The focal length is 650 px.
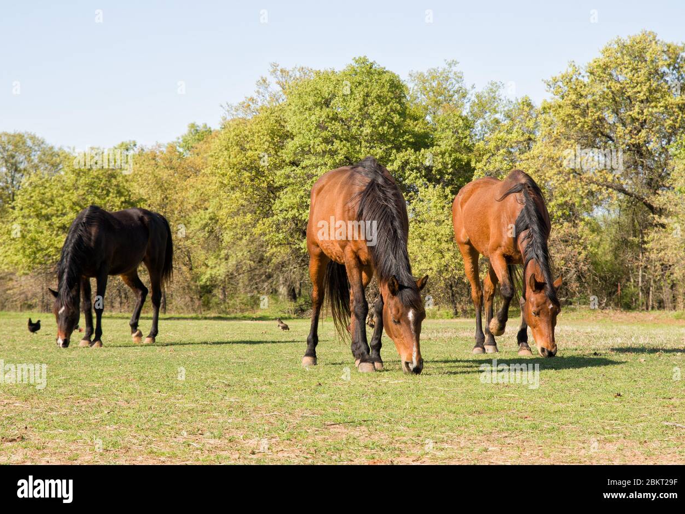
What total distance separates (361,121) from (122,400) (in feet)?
112

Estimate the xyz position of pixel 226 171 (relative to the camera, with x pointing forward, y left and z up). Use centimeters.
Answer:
(4400, 790, 582)

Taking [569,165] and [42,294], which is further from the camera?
[42,294]

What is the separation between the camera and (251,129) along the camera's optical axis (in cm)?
4483

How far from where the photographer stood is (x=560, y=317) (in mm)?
33138

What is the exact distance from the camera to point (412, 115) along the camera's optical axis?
4784 cm

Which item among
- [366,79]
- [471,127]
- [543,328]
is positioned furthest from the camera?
[471,127]

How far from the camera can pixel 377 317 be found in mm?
9286

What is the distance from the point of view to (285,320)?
120 feet

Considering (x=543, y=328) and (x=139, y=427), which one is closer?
(x=139, y=427)

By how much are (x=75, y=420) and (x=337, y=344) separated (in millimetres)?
9036

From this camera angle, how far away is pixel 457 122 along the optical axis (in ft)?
158

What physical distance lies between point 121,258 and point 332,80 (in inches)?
1112

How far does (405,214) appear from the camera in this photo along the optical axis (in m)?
9.40

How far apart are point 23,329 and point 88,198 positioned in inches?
724

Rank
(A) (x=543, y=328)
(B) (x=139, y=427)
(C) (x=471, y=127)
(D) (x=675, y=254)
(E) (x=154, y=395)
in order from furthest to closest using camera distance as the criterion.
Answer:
(C) (x=471, y=127), (D) (x=675, y=254), (A) (x=543, y=328), (E) (x=154, y=395), (B) (x=139, y=427)

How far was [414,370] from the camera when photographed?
7.99m

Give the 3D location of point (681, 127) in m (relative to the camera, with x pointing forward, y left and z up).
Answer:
(37.48, -19.75, 7.52)

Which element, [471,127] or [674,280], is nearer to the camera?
[674,280]

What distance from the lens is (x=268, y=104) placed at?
161 ft

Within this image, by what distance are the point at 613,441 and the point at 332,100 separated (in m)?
38.1

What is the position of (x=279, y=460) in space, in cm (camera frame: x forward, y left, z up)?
(481, 47, -151)
